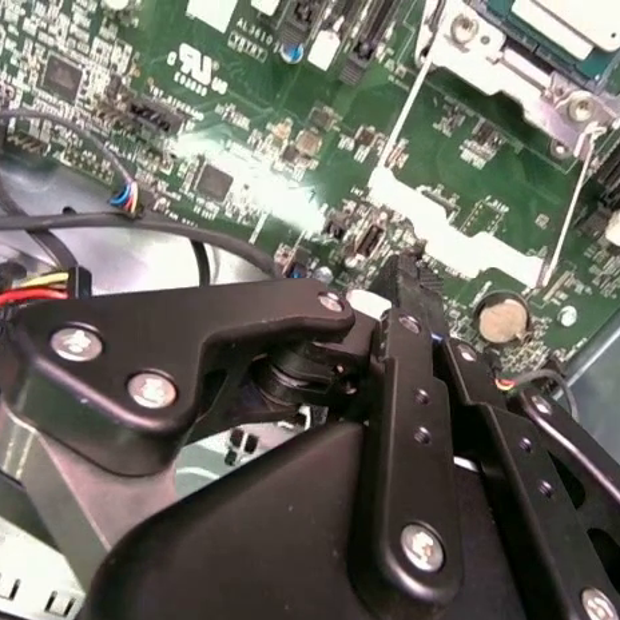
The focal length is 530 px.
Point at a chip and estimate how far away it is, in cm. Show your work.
Position in the image: (62, 79)
Opposite edges: (54, 93), (69, 63)
Apparent size = sqrt((69 - 54)^2 + (93 - 63)^2) = 34 px
Physical size: about 1.1 cm
Distance from the camera = focal length * physical size / apparent size = 530 * 1.1 / 34 = 17.1 cm
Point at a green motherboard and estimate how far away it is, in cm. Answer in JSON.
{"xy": [263, 150], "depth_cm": 18.6}
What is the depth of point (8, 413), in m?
0.069
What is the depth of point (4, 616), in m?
0.188
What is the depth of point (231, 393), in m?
0.105
